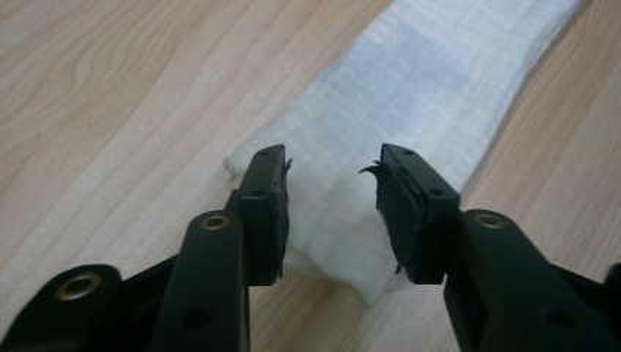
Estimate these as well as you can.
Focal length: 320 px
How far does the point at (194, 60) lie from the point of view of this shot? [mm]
153 mm.
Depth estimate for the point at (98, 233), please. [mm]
123 mm.
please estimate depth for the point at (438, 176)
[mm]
85 mm.
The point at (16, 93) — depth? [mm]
141 mm.
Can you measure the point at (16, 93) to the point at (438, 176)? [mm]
179 mm.
